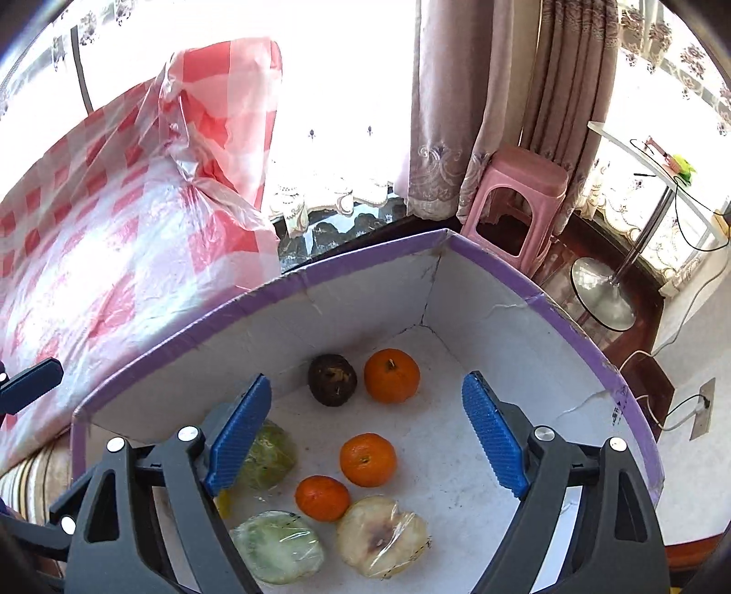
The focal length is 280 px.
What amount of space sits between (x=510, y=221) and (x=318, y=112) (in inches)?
39.01

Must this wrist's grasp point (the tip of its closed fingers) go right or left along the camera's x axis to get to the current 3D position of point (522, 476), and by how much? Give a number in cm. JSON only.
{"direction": "right", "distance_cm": 4.1}

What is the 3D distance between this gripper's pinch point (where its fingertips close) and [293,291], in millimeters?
72

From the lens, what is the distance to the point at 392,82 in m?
0.712

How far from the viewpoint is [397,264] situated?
7.31 inches

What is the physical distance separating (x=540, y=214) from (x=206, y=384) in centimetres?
96.7

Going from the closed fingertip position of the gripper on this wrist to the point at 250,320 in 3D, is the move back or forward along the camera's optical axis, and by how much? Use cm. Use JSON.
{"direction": "forward", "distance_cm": 3.1}

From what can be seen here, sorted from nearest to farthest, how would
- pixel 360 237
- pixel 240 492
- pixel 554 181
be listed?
pixel 240 492 → pixel 554 181 → pixel 360 237

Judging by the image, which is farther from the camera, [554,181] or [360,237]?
[360,237]

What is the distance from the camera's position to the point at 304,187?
965mm

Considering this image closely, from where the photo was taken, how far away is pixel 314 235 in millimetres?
1076

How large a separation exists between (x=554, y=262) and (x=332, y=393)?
1333 mm

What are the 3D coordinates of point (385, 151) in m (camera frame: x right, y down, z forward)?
(0.069, -0.562, 0.940)

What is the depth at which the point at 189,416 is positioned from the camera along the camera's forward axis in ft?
0.582

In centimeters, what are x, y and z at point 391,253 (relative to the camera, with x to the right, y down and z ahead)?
(1.6, -3.1, 17.7)

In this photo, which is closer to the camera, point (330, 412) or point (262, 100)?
point (330, 412)

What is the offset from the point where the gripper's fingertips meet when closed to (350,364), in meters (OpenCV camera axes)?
(-0.016, 0.018, 0.119)

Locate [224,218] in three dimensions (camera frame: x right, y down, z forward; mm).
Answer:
(-113, -67, 195)

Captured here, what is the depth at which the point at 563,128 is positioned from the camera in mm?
797

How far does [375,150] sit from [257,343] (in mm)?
959

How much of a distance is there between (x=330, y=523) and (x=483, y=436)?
154 millimetres

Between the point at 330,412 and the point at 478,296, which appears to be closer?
the point at 478,296

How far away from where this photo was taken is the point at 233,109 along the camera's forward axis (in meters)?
0.239

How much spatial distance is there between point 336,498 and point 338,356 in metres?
0.114

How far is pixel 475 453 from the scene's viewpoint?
0.195m

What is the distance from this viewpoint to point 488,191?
2.844ft

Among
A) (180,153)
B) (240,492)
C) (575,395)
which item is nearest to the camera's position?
(575,395)
